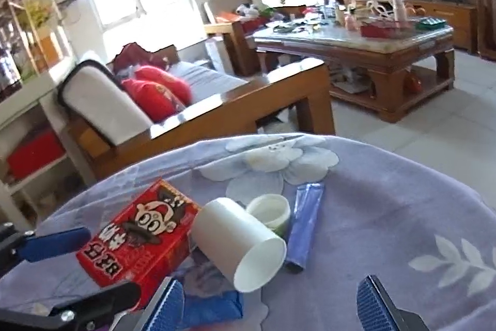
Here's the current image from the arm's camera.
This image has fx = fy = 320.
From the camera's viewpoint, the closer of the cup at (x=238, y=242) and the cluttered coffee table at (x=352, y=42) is the cup.
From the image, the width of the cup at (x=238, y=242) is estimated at 3.8 cm.
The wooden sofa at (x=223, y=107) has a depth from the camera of 93.2 cm.
